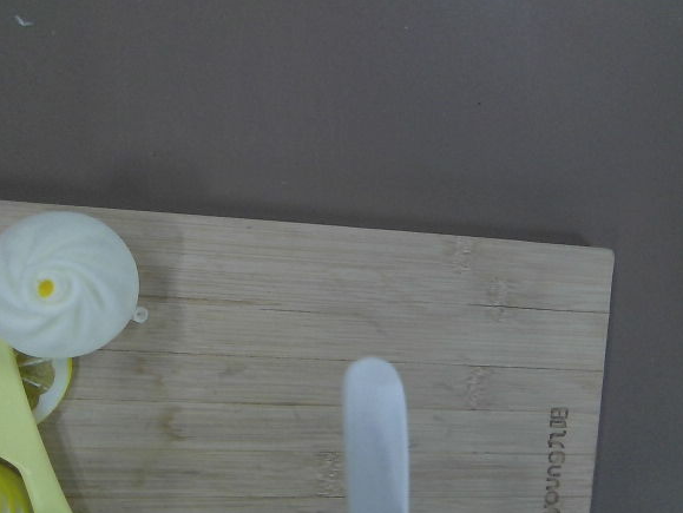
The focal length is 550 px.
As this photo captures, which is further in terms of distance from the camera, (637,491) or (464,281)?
(637,491)

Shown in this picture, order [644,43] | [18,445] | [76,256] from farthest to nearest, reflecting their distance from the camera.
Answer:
[644,43], [18,445], [76,256]

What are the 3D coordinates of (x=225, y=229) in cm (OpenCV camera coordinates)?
(-5.3, -1.2, 25.1)

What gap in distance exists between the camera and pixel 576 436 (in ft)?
0.933

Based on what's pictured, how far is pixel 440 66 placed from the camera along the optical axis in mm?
282

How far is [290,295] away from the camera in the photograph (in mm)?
257

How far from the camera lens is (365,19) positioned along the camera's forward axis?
0.902 ft

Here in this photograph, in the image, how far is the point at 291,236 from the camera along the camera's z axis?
0.840 ft

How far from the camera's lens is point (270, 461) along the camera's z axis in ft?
0.842

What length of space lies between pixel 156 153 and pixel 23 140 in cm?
5.8

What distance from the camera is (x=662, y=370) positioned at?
0.309 m

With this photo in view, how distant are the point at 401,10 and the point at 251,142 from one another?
101mm

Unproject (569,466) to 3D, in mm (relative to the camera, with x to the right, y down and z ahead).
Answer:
(119, 110, 284)

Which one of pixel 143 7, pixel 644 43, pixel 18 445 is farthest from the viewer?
pixel 644 43

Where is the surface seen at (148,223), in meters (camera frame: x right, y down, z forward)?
(-0.086, -0.015, 0.245)

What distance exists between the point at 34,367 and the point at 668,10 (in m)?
0.368

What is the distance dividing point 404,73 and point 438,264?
98mm

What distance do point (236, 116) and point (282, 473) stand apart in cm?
17.2

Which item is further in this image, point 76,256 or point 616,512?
point 616,512

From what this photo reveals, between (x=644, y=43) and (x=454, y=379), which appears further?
(x=644, y=43)

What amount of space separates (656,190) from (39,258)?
30.7 centimetres

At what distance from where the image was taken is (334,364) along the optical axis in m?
0.261

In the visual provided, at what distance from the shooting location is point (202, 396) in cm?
25.0
